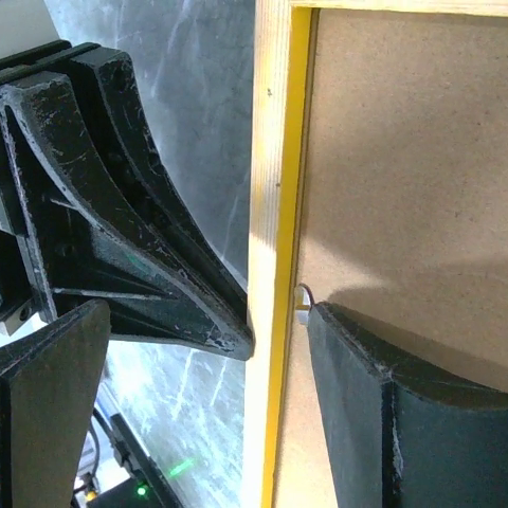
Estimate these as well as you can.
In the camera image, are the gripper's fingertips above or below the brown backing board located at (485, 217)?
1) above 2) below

2)

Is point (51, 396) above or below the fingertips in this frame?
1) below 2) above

1)

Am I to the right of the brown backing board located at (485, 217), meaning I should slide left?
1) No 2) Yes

1)

